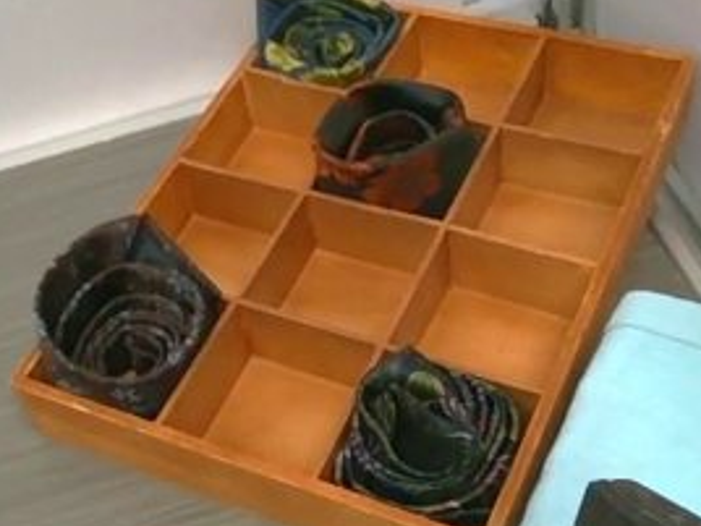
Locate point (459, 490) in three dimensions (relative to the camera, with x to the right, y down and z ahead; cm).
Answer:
(4.8, 10.1, 50.0)

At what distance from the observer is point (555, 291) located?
1.978 feet

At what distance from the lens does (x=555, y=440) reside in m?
0.535

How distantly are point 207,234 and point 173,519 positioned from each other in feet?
0.613

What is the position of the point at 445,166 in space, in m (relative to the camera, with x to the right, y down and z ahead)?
(0.050, -0.050, 0.615)

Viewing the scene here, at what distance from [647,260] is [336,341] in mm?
201

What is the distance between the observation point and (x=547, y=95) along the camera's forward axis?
0.719 metres

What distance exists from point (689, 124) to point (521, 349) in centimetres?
19.9

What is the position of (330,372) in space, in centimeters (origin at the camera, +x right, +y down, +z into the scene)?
(-1.1, 5.9, 59.7)

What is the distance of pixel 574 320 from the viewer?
56.0 centimetres

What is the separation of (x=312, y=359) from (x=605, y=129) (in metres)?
0.238

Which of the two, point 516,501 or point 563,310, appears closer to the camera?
point 516,501

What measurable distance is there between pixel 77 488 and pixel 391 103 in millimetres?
276

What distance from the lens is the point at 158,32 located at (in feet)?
2.481

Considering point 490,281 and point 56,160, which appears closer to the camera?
point 490,281

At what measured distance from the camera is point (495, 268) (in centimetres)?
61.0

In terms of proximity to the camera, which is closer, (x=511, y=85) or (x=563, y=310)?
(x=563, y=310)

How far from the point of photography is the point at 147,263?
589 mm

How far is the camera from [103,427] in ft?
1.821

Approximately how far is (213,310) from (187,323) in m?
0.016

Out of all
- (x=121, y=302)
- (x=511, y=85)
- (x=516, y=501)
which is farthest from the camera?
(x=511, y=85)

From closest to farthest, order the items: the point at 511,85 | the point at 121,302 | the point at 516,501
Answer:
the point at 516,501
the point at 121,302
the point at 511,85

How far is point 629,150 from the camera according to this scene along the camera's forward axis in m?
0.635
